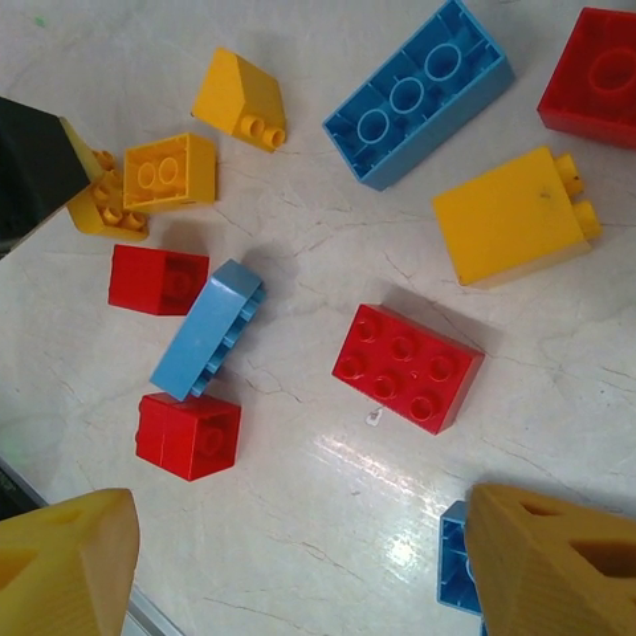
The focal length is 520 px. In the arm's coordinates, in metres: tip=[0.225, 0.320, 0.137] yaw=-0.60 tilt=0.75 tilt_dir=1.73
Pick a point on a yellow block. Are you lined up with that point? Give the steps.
Yellow block: pixel (512, 221)
Going straight down, the gripper lands at: (476, 425)
Gap right in the image ≈ 0.021 m
Gap up in the image ≈ 0.069 m
Image right, in the arm's axes = (cos(yaw), sin(yaw)) = (cos(-0.60), sin(-0.60)) = (0.825, -0.565)
Image up, in the arm's axes = (-sin(yaw), cos(yaw)) = (0.565, 0.825)
Move = gap right × image right + gap up × image up = 0.021 × (0.825, -0.565) + 0.069 × (0.565, 0.825) = (0.056, 0.045) m
Target = tip + move = (0.225, 0.320) + (0.056, 0.045) = (0.281, 0.365) m
Distance to move = √(0.056² + 0.045²) = 0.072 m
Lined up (within 0.02 m)? 0.072 ≥ 0.02, so no
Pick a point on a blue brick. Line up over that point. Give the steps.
Blue brick: pixel (449, 72)
Going straight down, the gripper lands at: (476, 425)
Gap right in the image ≈ -0.001 m
Gap up in the image ≈ 0.131 m
Image right, in the arm's axes = (cos(yaw), sin(yaw)) = (cos(-0.60), sin(-0.60)) = (0.825, -0.565)
Image up, in the arm's axes = (-sin(yaw), cos(yaw)) = (0.565, 0.825)
Move = gap right × image right + gap up × image up = -0.001 × (0.825, -0.565) + 0.131 × (0.565, 0.825) = (0.073, 0.109) m
Target = tip + move = (0.225, 0.320) + (0.073, 0.109) = (0.298, 0.429) m
Distance to move = √(0.073² + 0.109²) = 0.131 m
Lined up before moving (within 0.02 m)? 0.131 ≥ 0.02, so no
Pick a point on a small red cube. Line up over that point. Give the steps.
Small red cube: pixel (153, 281)
Going straight down, the gripper lands at: (476, 425)
Gap right in the image ≈ -0.141 m
Gap up in the image ≈ 0.063 m
Image right, in the arm's axes = (cos(yaw), sin(yaw)) = (cos(-0.60), sin(-0.60)) = (0.825, -0.565)
Image up, in the arm's axes = (-sin(yaw), cos(yaw)) = (0.565, 0.825)
Move = gap right × image right + gap up × image up = -0.141 × (0.825, -0.565) + 0.063 × (0.565, 0.825) = (-0.081, 0.132) m
Target = tip + move = (0.225, 0.320) + (-0.081, 0.132) = (0.144, 0.452) m
Distance to move = √((-0.081)² + 0.132²) = 0.155 m
Lined up before moving (within 0.02 m)? 0.155 ≥ 0.02, so no
